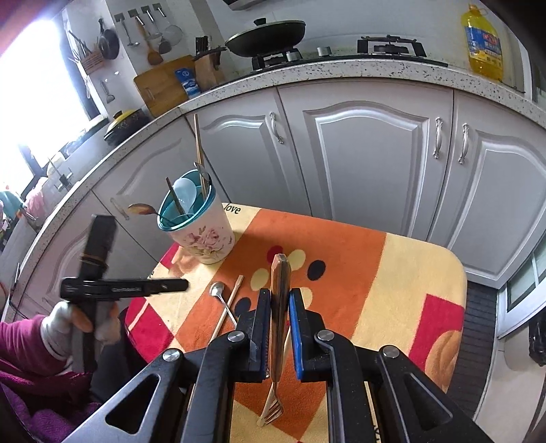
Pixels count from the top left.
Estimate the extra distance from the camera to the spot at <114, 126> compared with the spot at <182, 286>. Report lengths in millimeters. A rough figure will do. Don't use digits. four hundred eleven millimetres
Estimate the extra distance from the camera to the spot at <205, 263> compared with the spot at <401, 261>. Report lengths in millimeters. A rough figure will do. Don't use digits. one hundred thirteen millimetres
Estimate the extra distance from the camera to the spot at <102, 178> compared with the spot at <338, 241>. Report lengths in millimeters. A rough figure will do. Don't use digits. one hundred sixty-four millimetres
